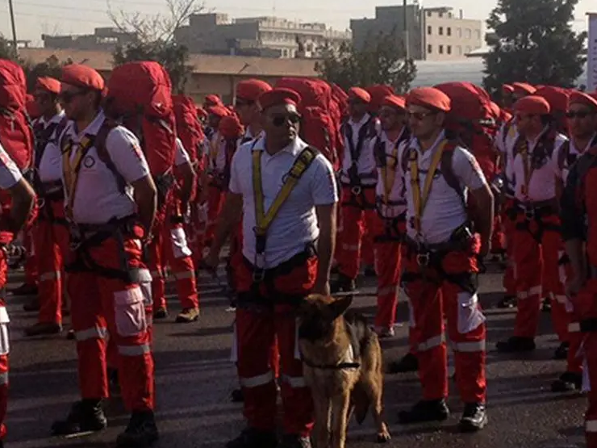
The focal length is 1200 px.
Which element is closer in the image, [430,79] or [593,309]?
[593,309]

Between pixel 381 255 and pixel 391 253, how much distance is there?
0.12m

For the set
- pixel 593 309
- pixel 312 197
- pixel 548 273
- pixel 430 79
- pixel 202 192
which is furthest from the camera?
pixel 430 79

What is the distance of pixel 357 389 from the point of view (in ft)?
25.8

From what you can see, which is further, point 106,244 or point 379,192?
point 379,192

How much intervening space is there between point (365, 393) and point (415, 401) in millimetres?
1691

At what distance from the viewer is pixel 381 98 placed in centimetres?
1477

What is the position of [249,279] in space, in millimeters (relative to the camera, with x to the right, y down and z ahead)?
(-313, 357, 7687)

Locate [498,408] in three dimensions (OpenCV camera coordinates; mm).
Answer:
(1532, 1419, 9287)

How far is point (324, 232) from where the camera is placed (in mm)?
7515

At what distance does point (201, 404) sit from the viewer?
936 cm

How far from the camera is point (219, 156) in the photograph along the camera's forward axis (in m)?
17.4

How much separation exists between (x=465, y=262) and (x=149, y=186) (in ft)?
7.51

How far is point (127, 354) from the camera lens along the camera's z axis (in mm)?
7868

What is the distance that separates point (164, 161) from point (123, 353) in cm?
159

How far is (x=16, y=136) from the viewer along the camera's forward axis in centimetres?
760

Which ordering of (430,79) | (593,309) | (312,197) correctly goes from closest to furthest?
(593,309), (312,197), (430,79)

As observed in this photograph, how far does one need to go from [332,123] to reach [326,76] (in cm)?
3167

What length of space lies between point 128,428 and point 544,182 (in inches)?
187

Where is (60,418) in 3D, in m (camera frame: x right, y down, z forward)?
(-1.76, 1.44, 8.83)

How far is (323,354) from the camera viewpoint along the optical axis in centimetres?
740

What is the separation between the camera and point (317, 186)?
7.62m
